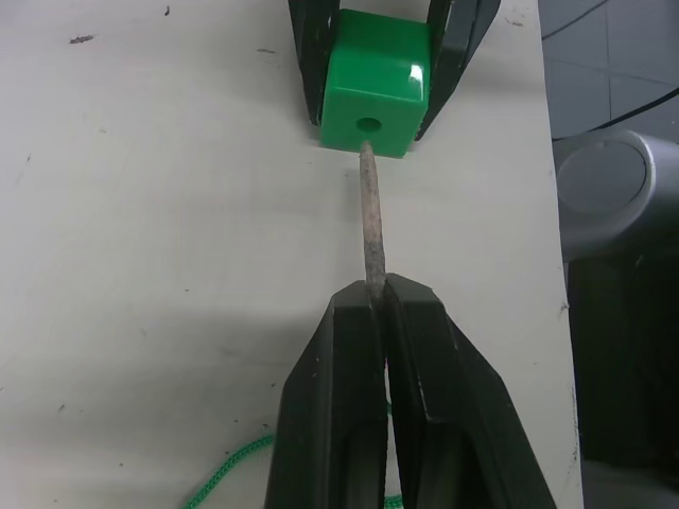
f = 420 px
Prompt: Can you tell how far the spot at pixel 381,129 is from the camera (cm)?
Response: 12.3

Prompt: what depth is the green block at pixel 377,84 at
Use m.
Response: 0.112

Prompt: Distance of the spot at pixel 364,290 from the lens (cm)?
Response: 9.0

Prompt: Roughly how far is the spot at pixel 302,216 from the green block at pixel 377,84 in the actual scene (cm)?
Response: 4.3

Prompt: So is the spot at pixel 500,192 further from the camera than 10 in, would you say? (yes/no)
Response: no

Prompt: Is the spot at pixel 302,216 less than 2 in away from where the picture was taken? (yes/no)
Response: no

